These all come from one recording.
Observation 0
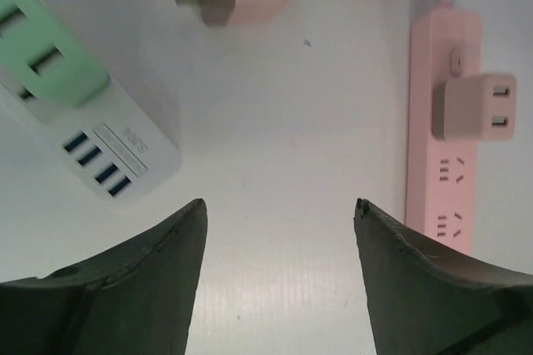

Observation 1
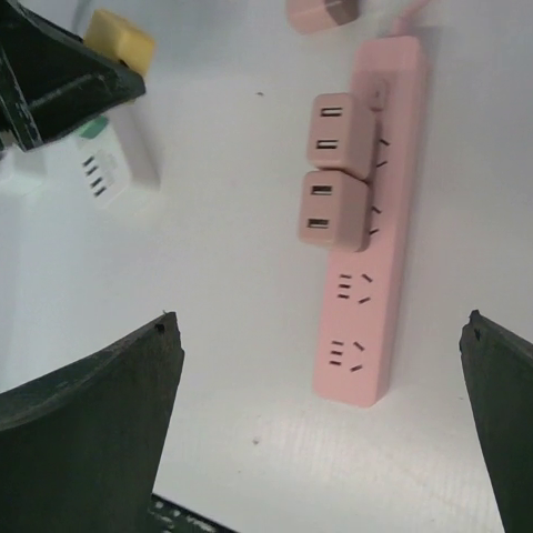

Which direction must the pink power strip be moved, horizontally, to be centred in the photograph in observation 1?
left
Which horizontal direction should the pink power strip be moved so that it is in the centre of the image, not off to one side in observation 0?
left
